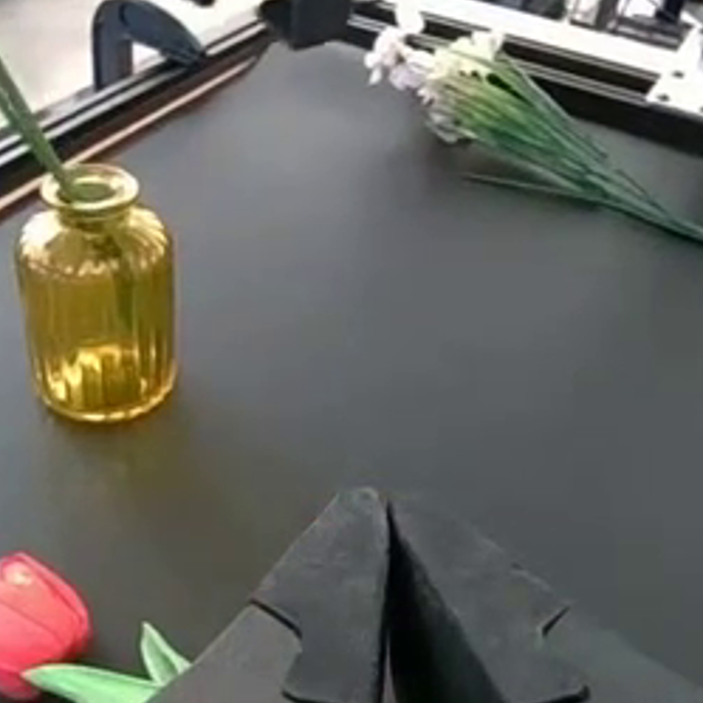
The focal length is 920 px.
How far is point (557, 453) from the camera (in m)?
0.393
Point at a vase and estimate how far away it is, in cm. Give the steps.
Pixel: (91, 252)
Edges: (84, 168), (112, 418)
Apparent span = √((112 − 84)² + (418 − 168)²) = 252 px
True span ≈ 10.1 cm
Depth = focal length × true span ÷ apparent span = 920 × 10.1 ÷ 252 = 36.9 cm
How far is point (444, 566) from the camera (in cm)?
8.3
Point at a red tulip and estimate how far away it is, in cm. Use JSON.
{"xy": [4, 622], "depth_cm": 27.4}
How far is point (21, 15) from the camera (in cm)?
306.8
